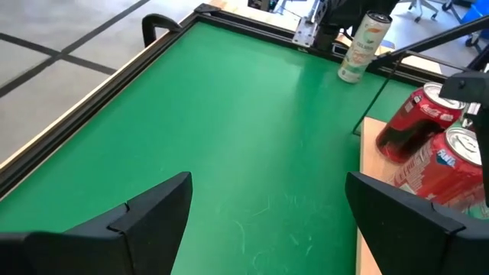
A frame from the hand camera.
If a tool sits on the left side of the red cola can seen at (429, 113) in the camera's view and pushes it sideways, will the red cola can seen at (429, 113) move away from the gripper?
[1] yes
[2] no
1

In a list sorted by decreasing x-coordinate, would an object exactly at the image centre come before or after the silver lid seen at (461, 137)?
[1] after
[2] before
1

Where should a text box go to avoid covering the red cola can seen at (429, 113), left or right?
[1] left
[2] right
1

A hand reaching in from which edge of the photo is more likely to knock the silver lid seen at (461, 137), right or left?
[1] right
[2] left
1

